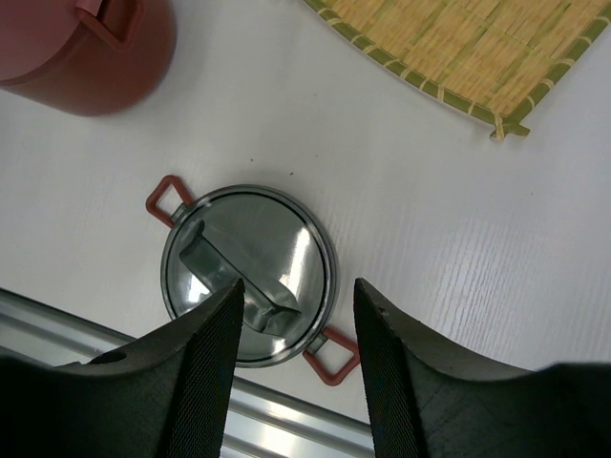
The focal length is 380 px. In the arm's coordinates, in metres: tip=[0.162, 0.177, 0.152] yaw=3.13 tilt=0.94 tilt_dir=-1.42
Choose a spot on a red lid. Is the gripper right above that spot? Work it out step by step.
Red lid: at (36, 28)
Spot straight below the gripper: (337, 268)
Error right in the image ≈ -0.157 m
Error up in the image ≈ 0.136 m
Image right, in the arm's axes = (cos(yaw), sin(yaw)) = (cos(3.13), sin(3.13)) = (-1.000, 0.012)
Image up, in the arm's axes = (-sin(yaw), cos(yaw)) = (-0.012, -1.000)
Move = error right · image right + error up · image up = -0.157 · (-1.000, 0.012) + 0.136 · (-0.012, -1.000) = (0.155, -0.138) m
New position = tip + move = (0.162, 0.177) + (0.155, -0.138) = (0.317, 0.039) m
Distance to move = √(0.155² + (-0.138)²) = 0.208 m
Lined up (within 0.02 m)? 0.208 ≥ 0.02, so no
